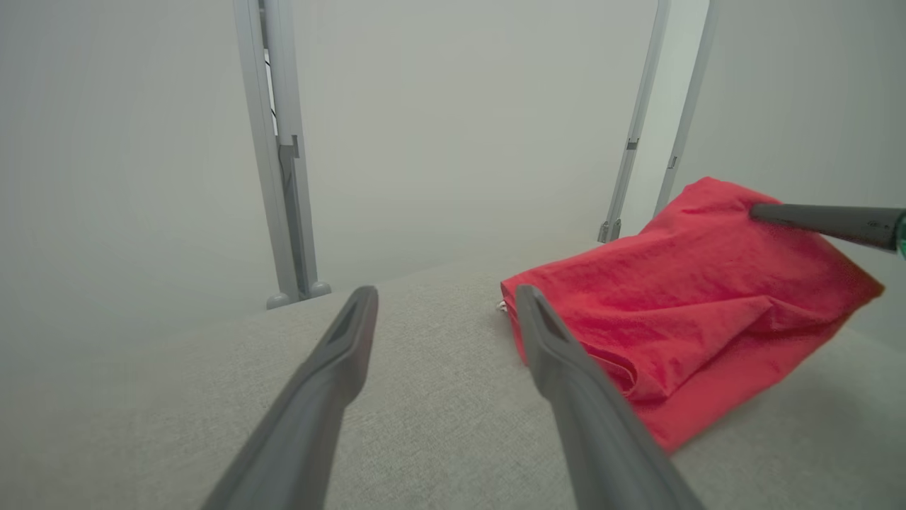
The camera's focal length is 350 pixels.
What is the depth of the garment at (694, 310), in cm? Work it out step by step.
Real span ~ 13.2 cm
Edge pixels: (642, 231), (751, 396)
Span in the image = sqrt((751 - 642)**2 + (396 - 231)**2) = 198 px
Depth = focal length * real span / span in the image = 350 * 13.2 / 198 = 23.3 cm
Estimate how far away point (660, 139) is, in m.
1.023
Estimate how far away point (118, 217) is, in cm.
43.1
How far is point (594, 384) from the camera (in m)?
0.071
